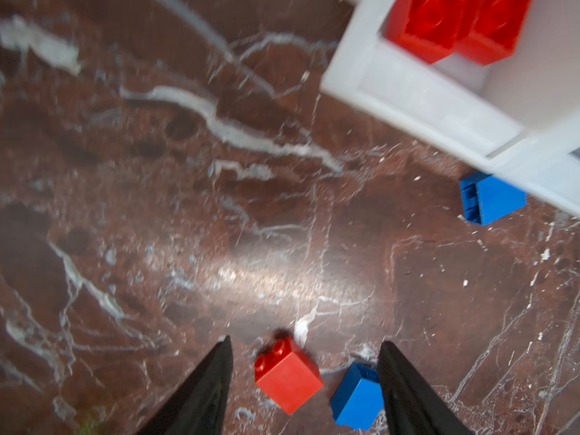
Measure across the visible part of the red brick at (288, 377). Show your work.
True size ~ 4.3 cm
Endpoints: (266, 352), (308, 399)
Size in pixels = sqrt((308 - 266)**2 + (399 - 352)**2) = 63 px
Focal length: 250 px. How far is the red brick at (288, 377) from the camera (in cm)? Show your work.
Depth = focal length * true size / size in pixels = 250 * 4.3 / 63 = 17.1 cm
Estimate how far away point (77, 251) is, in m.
0.136
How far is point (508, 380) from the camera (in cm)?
24.1
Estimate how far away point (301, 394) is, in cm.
16.9
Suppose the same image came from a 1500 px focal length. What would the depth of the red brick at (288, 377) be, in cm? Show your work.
Depth = focal length * true size / size in pixels = 1500 * 4.3 / 63 = 102.4 cm
